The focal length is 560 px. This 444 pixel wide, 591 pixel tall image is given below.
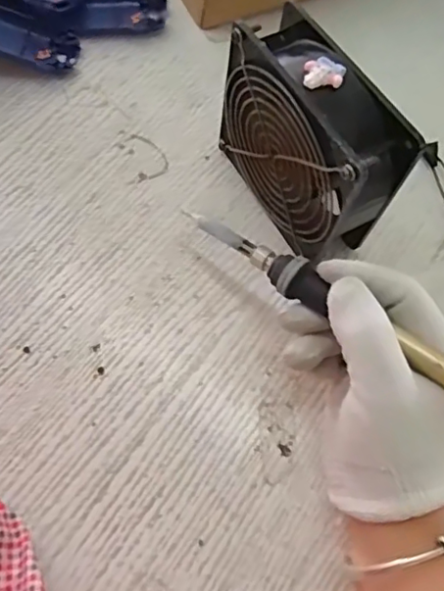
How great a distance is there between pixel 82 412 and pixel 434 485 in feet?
0.611

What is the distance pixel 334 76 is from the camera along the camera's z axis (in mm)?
288

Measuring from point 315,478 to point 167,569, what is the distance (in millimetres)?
93

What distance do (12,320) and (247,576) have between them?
19.7cm

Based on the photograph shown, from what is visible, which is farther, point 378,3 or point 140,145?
point 378,3

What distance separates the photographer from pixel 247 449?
34.0 cm

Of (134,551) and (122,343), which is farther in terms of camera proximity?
(122,343)

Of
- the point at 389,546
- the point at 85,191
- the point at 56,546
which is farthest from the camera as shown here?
the point at 85,191

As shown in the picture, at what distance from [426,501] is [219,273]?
0.173m

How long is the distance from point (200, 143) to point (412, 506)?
0.881 feet

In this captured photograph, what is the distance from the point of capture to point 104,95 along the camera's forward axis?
423 millimetres

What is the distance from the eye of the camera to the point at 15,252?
36.9cm

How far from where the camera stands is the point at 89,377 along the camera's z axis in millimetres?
344

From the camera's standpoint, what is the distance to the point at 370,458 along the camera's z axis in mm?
278

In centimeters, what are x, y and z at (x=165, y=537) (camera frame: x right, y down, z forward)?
(-3.2, 12.8, 31.9)

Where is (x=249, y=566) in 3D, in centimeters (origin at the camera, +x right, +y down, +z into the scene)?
(1.2, 13.9, 31.9)

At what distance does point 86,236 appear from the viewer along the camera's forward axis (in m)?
0.379

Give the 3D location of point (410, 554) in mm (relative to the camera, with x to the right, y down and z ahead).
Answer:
(79, 110, 273)

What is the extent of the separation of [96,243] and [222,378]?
0.123 meters

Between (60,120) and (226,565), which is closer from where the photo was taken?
(226,565)

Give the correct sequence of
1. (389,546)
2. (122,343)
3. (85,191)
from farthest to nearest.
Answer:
1. (85,191)
2. (122,343)
3. (389,546)

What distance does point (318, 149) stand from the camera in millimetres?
296

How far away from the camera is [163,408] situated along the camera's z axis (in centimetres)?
34.2
